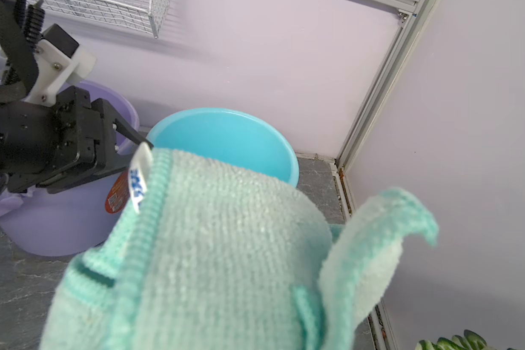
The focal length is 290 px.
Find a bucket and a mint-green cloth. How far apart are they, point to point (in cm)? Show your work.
Bucket: at (229, 136), depth ~ 48.2 cm
Mint-green cloth: at (210, 255), depth ~ 7.0 cm
Offset in the image plane ~ 10.7 cm
Depth offset = 48.2 - 7.0 = 41.2 cm
Distance = sqrt(offset in the image plane**2 + depth offset**2) = sqrt(10.7**2 + 41.2**2) = 42.6 cm
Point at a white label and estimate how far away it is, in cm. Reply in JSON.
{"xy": [144, 154], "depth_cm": 8.8}
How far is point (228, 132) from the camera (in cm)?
48.0
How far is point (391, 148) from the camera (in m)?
0.630
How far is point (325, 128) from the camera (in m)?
0.772
